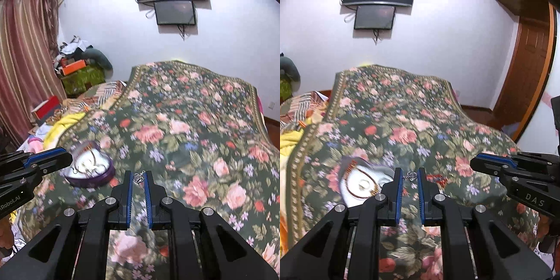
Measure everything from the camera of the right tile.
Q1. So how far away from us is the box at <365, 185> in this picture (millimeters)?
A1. 188 mm

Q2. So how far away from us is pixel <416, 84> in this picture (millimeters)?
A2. 731 mm

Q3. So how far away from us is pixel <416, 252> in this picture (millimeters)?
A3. 139 mm

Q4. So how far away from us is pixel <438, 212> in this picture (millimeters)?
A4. 70 mm

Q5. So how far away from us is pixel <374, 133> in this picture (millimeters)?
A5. 287 mm

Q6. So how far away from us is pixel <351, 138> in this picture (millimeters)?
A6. 274 mm

